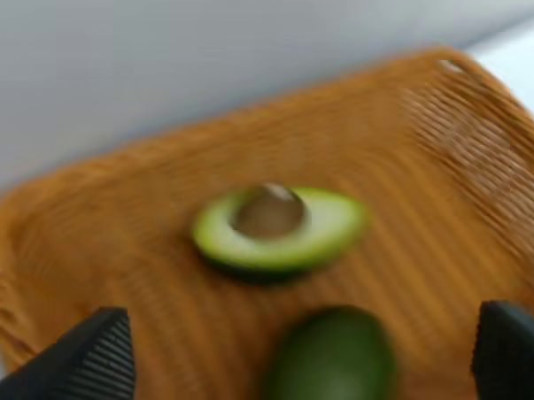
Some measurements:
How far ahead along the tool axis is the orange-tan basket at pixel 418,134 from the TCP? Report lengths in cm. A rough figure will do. 30 centimetres
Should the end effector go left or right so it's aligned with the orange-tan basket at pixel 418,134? right
